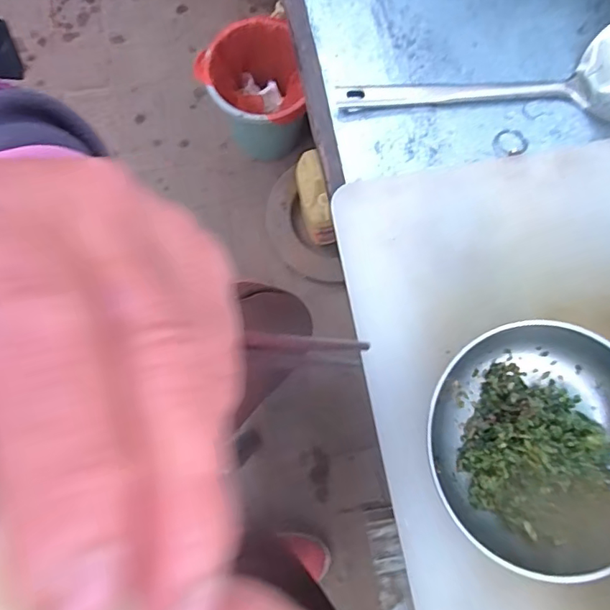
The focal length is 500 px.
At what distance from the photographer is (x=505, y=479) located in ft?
1.33

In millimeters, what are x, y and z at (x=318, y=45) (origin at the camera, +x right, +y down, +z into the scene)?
(16, -285, 532)

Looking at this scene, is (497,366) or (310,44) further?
(310,44)

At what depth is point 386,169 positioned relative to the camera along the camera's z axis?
49.8 cm

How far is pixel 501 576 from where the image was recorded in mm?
437

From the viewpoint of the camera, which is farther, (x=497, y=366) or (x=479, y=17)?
(x=479, y=17)

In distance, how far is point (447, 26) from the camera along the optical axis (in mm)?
532

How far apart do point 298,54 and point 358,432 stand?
0.79 m

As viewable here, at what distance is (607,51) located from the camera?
500mm

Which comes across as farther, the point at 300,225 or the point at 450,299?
the point at 300,225

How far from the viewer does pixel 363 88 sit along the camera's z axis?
1.658ft

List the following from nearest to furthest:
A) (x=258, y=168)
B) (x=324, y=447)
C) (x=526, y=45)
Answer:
(x=526, y=45), (x=324, y=447), (x=258, y=168)

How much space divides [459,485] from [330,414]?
0.70 m

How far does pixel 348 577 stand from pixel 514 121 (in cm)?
93.2

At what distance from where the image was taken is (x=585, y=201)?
0.48 meters

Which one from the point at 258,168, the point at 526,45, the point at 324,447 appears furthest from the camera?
the point at 258,168

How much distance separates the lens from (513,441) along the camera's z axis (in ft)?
1.34

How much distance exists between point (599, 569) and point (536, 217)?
11.76 inches

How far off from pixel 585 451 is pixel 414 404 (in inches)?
5.94

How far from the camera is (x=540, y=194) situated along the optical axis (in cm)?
48.0

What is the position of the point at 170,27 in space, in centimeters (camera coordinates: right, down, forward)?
(-35.1, -73.3, 128.6)

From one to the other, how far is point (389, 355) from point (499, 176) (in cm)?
20.8

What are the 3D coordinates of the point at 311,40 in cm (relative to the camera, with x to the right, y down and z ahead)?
(0.8, -29.2, 53.5)
